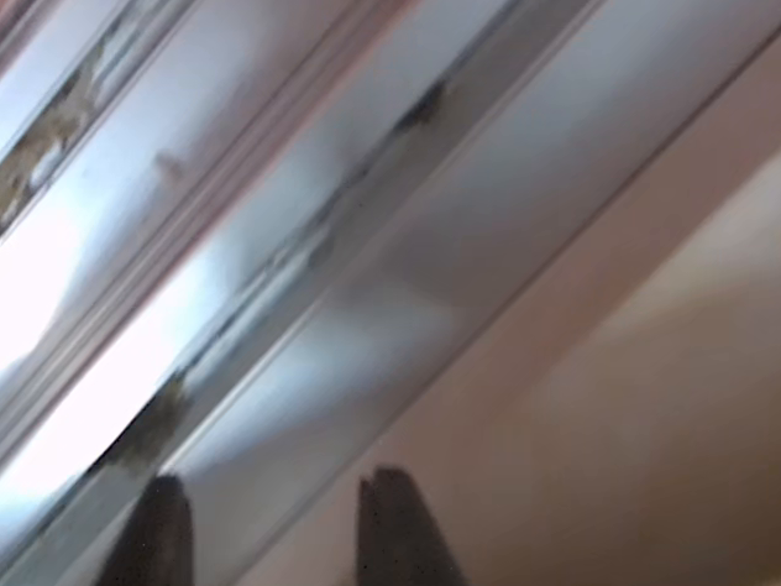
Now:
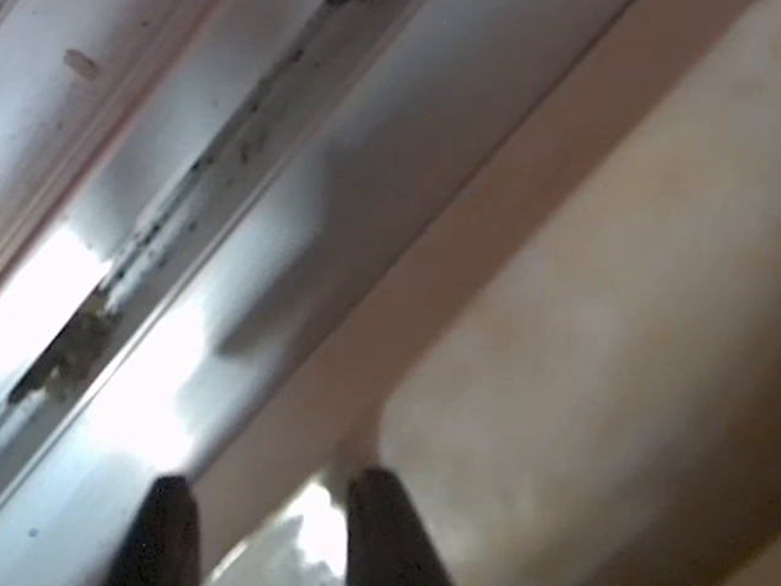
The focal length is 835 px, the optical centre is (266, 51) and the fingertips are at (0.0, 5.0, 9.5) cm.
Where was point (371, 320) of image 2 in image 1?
[419, 423]
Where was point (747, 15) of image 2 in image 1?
[768, 165]
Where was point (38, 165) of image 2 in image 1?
[124, 255]
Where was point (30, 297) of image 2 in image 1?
[111, 377]
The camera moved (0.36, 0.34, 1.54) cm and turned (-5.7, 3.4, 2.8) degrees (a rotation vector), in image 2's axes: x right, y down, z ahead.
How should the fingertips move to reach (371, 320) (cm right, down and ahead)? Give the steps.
Match in image 1: (419, 423)
Lens distortion: small
Corrected for the turn = (419, 423) rotated by (5.7, -3.4, -2.8) degrees = (379, 318)
Shift in x = 379 - 371 = 8 px, too small to triangulate
Estimated depth ≈ 10.2 cm
Right of the camera ≈ 1.3 cm
Down from the camera ≈ 3.1 cm
From the fingertips = (right, down, depth) - fingertips = (1.3, 3.1, 10.2) - (0.0, 5.0, 9.5) = (1.3, -1.9, 0.7) cm
Between the fingers? maybe
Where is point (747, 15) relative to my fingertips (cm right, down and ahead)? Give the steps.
Match in image 1: (768, 165)
Lens distortion: small
Corrected for the turn = (768, 165) rotated by (5.7, -3.4, -2.8) degrees = (702, 56)
Shift in x = 702 - 747 = -45 px
Pixels from centre = 702 - 266 = 436 px
Depth = (focal length × move right - pixels from centre × move ahead) / shift = (835 × 0.36 - 436 × 1.54) / (-45) = (300.6 - 671.44) / (-45) = -370.84 / (-45) = 8.2 cm
Right of the camera = (x - centre x) × depth / focal length = (747 - 266) × 8.2 / 835 = 4.7 cm
Down from the camera = (y - centre y) × depth / focal length = (15 - 51) × 8.2 / 835 = -0.4 cm
From the fingertips = (right, down, depth) - fingertips = (4.7, -0.4, 8.2) - (0.0, 5.0, 9.5) = (4.7, -5.4, -1.3) cm
Between the fingers? no
